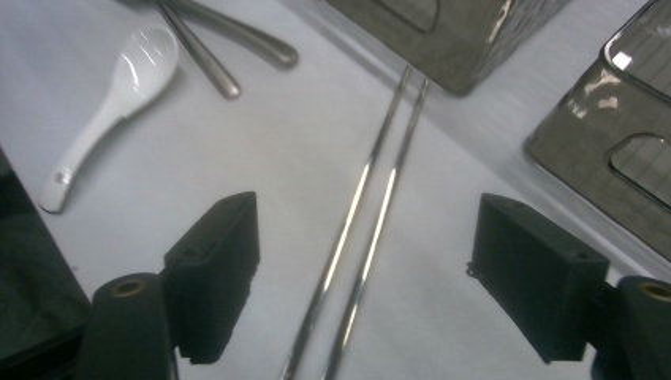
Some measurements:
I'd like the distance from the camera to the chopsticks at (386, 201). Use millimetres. 201
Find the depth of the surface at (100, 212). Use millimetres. 201
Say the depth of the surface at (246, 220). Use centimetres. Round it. 9
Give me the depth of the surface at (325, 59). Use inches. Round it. 10
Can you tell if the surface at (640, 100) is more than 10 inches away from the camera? No.
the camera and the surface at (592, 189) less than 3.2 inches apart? No.
